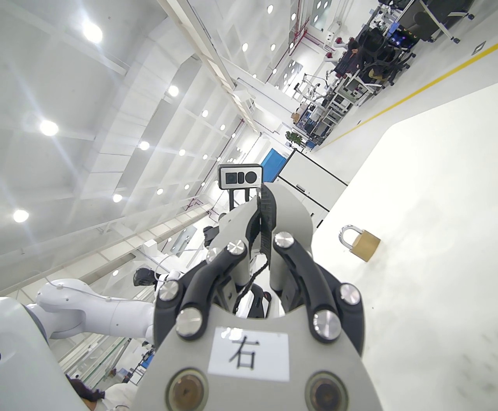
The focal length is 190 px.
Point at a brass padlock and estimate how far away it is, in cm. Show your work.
Position in the image: (365, 244)
Edges: (350, 251), (364, 230)
Span in the image = sqrt((364 - 350)^2 + (251 - 230)^2) = 25 px
Actual span: about 4.1 cm
Distance = focal length * actual span / span in the image = 190 * 4.1 / 25 = 31.2 cm
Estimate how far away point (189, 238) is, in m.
5.903
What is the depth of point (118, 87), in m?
2.727
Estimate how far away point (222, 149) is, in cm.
645.2
